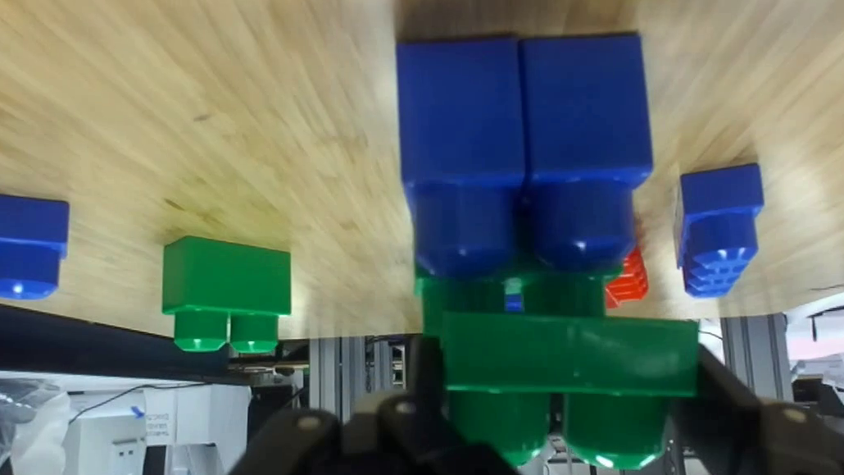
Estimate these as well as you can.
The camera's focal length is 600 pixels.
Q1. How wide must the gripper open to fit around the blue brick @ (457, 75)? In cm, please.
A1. About 3.0 centimetres across.

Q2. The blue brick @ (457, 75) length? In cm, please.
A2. Roughly 5.8 centimetres.

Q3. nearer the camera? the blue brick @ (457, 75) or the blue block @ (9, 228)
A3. Going with the blue brick.

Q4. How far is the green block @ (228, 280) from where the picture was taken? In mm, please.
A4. Roughly 321 millimetres from the viewpoint.

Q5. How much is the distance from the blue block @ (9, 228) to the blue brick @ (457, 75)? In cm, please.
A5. The distance is about 20.3 centimetres.

